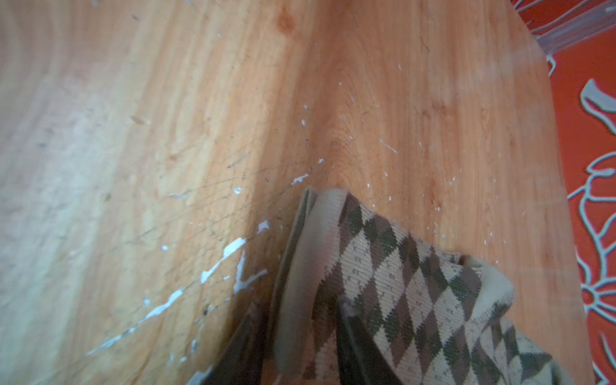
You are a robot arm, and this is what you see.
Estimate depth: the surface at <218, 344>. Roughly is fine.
89 millimeters, roughly.
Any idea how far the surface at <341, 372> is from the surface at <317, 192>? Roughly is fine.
They're about 77 millimeters apart.
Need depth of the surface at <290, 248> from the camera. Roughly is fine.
About 107 millimeters.
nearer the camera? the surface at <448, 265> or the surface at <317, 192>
The surface at <317, 192>.
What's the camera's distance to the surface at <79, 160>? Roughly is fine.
It's about 76 millimeters away.
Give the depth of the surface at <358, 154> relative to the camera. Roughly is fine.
Roughly 145 millimeters.
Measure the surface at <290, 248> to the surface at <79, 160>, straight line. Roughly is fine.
It's about 88 millimeters.
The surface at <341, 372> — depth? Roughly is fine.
84 millimeters from the camera.
